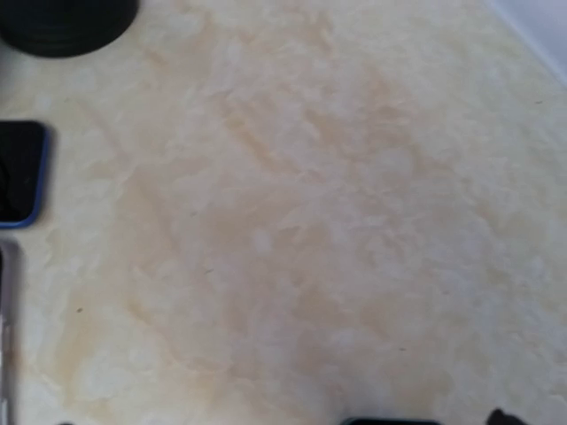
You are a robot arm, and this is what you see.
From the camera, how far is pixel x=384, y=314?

About 11.0 in

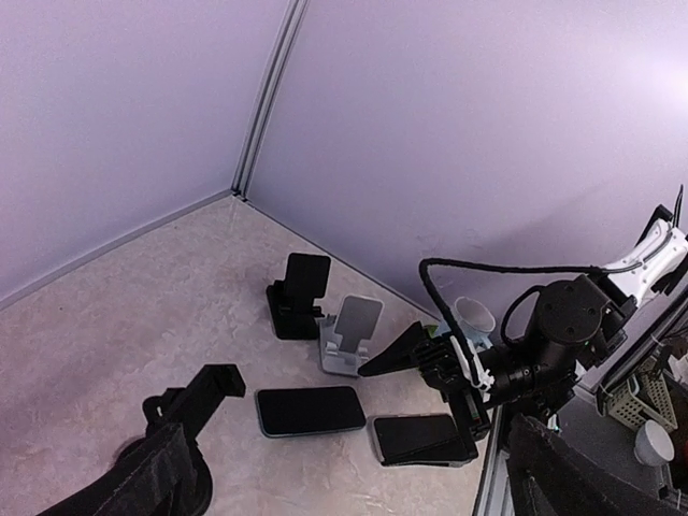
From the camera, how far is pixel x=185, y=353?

About 19.1 in

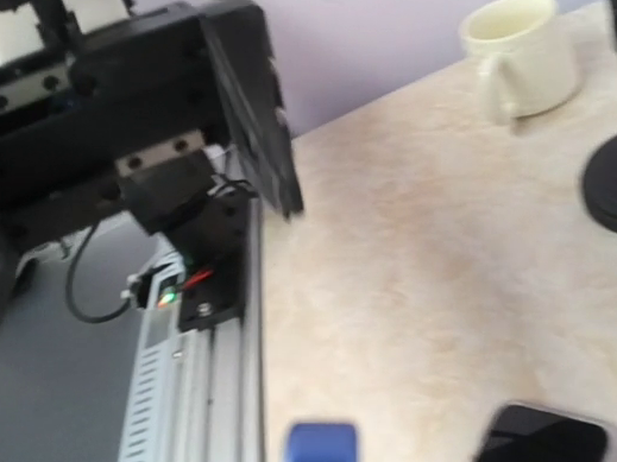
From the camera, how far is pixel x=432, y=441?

About 14.1 in

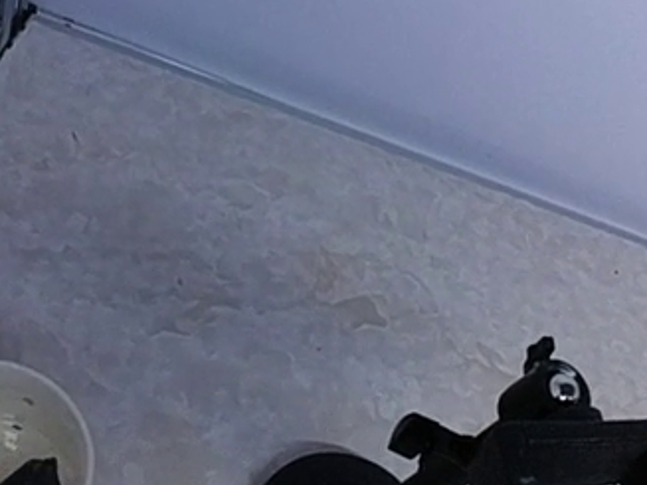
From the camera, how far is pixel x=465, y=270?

About 23.2 in

